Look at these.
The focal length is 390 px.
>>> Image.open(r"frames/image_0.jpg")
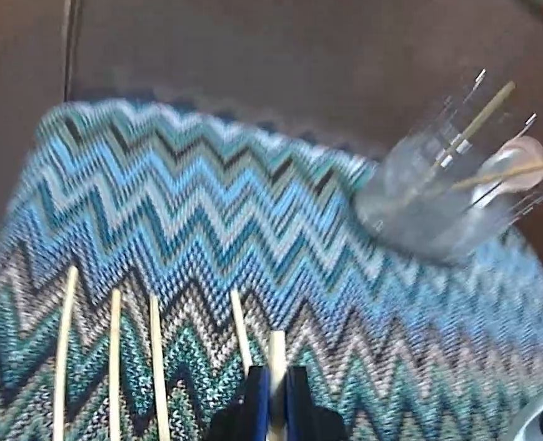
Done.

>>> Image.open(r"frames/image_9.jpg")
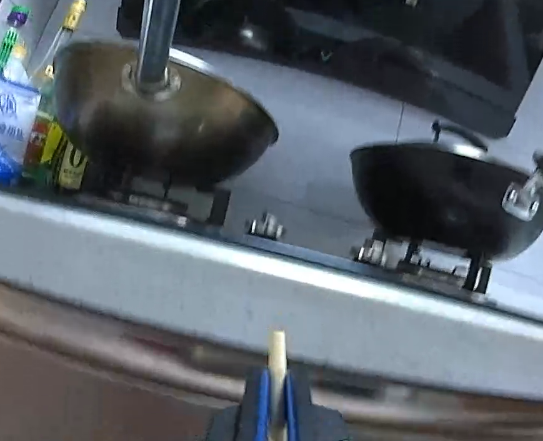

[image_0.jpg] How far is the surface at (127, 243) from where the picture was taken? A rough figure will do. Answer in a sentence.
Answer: Looking through the camera, the surface at (127, 243) is about 259 millimetres away.
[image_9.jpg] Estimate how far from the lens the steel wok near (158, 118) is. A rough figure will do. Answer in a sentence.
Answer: The depth of the steel wok near (158, 118) is 393 millimetres.
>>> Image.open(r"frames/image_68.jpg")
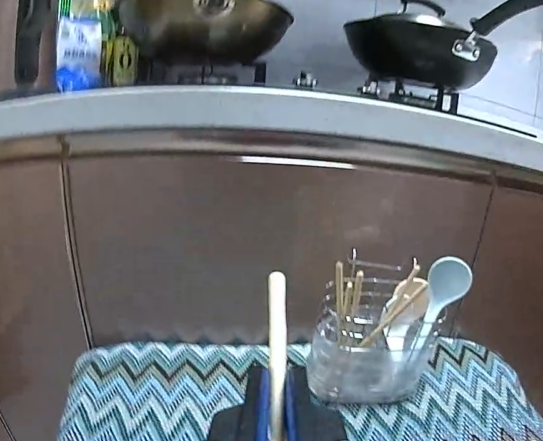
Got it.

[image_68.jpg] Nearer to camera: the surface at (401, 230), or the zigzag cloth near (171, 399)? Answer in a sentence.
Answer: In the depth comparison of the surface at (401, 230) and the zigzag cloth near (171, 399), the closer one is the zigzag cloth near (171, 399).
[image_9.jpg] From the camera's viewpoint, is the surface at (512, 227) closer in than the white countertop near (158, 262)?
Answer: no
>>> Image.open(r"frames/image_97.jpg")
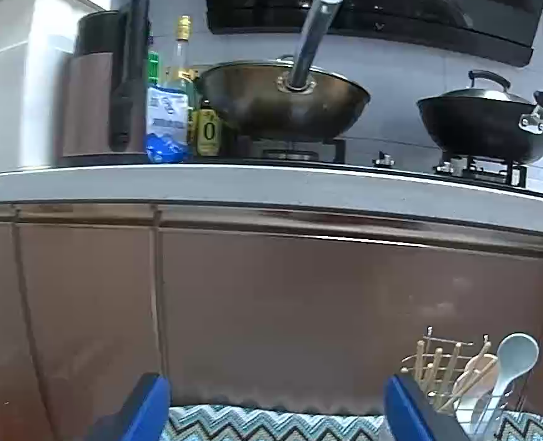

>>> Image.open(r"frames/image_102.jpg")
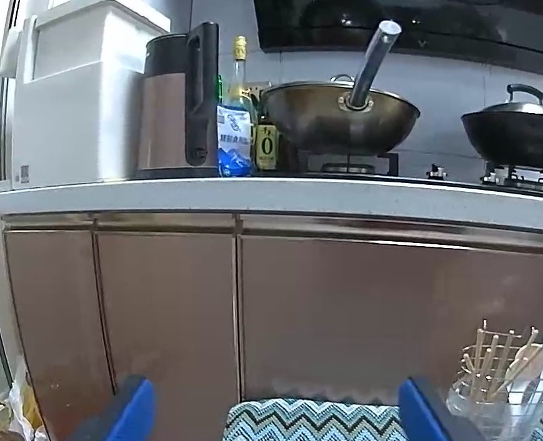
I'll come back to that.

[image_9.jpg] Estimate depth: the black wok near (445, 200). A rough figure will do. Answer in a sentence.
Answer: Relative to the camera, the black wok near (445, 200) sits at a depth of 437 millimetres.
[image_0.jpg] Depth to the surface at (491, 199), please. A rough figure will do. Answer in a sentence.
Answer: The camera's distance to the surface at (491, 199) comes out to 319 millimetres.
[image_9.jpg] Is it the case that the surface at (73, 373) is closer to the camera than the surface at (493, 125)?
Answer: yes
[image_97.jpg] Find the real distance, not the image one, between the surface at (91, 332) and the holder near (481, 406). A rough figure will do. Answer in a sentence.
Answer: The distance of the surface at (91, 332) from the holder near (481, 406) is about 559 millimetres.
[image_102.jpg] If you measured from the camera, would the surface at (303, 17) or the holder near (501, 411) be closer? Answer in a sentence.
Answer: Between the holder near (501, 411) and the surface at (303, 17), the nearer to the camera turns out to be the holder near (501, 411).
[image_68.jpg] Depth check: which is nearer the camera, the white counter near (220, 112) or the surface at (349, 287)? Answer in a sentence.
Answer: Of the white counter near (220, 112) and the surface at (349, 287), the lower depth value goes to the surface at (349, 287).
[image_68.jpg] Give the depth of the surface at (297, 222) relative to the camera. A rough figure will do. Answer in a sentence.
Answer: The z-distance from the camera to the surface at (297, 222) is 475 millimetres.
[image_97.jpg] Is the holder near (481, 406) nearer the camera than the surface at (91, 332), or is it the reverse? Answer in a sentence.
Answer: In the comparison between the holder near (481, 406) and the surface at (91, 332), the closer to the camera is the holder near (481, 406).
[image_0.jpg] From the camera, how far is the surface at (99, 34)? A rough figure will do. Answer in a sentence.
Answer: The camera sees the surface at (99, 34) at a depth of 313 millimetres.
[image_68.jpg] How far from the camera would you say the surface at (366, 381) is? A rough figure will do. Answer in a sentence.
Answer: Seen from the camera, the surface at (366, 381) lies at a depth of 403 millimetres.
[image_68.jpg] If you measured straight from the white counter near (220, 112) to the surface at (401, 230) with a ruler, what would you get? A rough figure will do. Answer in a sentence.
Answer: The estimated distance from the surface at (401, 230) to the white counter near (220, 112) is 276 millimetres.
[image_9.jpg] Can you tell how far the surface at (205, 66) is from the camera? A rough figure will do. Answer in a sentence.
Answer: The depth of the surface at (205, 66) is 367 millimetres.
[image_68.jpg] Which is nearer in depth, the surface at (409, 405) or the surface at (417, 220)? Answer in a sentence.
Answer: Between the surface at (409, 405) and the surface at (417, 220), the one more in the foreground is the surface at (409, 405).
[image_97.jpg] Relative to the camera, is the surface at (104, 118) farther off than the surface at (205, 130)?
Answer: no
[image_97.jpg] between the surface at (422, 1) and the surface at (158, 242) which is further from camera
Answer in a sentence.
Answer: Ranking the surface at (422, 1) and the surface at (158, 242) by depth, the farther comes out as the surface at (422, 1).
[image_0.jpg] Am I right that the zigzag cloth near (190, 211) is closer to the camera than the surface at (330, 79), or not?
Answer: yes
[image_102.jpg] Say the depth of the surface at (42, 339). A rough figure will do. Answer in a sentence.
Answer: Measured from the camera, the surface at (42, 339) is 682 millimetres away.
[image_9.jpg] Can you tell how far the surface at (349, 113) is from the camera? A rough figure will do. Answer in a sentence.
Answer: The surface at (349, 113) sits 797 millimetres from the camera.
